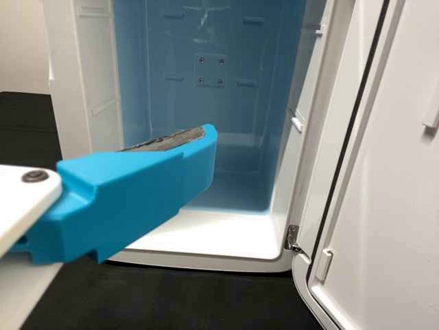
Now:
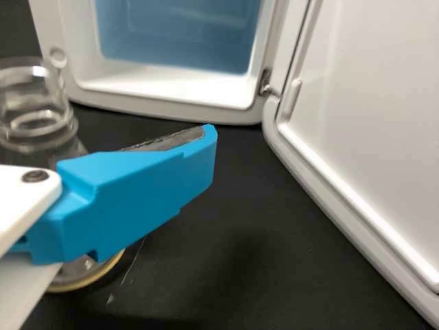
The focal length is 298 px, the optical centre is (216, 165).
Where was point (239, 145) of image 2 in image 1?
[269, 303]
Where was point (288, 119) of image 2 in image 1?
[322, 284]
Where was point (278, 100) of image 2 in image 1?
[309, 260]
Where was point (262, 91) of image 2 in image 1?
[289, 245]
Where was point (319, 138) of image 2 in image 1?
[361, 318]
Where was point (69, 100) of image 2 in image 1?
hidden
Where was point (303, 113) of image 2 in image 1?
[338, 284]
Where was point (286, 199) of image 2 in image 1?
out of view
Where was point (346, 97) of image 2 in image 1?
[387, 288]
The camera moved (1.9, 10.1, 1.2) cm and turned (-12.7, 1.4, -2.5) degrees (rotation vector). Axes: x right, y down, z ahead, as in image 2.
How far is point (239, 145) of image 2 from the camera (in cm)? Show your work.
In image 1: (269, 303)
Lens distortion: small
Corrected for the turn = (269, 303) rotated by (12.7, -1.4, 2.5) degrees = (254, 231)
Disparity in y = 231 - 145 = 86 px
Pixels from centre = 231 - 165 = 66 px
Depth = (focal length × move down - pixels from centre × move ahead) / disparity = (298 × 10.1 - 66 × 1.2) / 86 = (3009.8 - 79.2) / 86 = 2930.6 / 86 = 34.1 cm
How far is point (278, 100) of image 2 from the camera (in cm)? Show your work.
In image 1: (309, 260)
Lens distortion: small
Corrected for the turn = (309, 260) rotated by (12.7, -1.4, 2.5) degrees = (294, 194)
Disparity in y = 194 - 100 = 94 px
Pixels from centre = 194 - 165 = 29 px
Depth = (focal length × move down - pixels from centre × move ahead) / disparity = (298 × 10.1 - 29 × 1.2) / 94 = (3009.8 - 34.8) / 94 = 2975 / 94 = 31.6 cm
